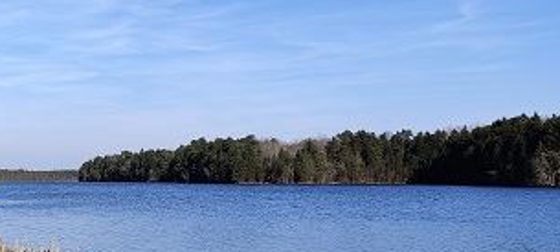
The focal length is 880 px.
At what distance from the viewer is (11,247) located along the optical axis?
31.0 metres

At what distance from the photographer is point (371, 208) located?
7999 cm

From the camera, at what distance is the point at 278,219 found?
62796 mm

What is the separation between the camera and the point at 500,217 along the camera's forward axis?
210 ft

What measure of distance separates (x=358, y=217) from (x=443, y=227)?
1144cm

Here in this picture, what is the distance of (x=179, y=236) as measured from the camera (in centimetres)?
4604

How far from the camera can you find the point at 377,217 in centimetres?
6502

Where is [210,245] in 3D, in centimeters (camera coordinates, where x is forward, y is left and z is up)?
(4036, 322, -549)

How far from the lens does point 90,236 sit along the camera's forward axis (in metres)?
45.4

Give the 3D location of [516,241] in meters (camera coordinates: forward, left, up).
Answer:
(43.99, -11.46, -5.63)

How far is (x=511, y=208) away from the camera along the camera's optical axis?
253ft

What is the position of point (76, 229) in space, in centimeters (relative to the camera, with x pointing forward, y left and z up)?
(5082, 1195, -604)

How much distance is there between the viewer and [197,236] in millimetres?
46246
